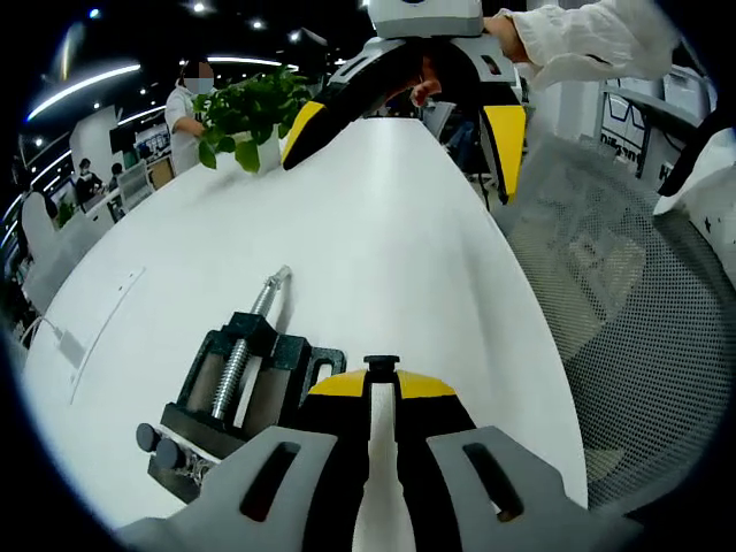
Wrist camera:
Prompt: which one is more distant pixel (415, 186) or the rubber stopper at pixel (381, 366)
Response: pixel (415, 186)

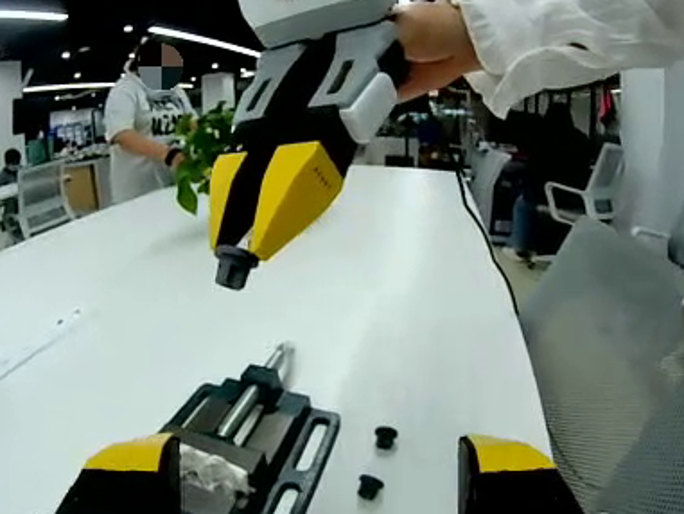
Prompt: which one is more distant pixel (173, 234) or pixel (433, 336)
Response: pixel (173, 234)

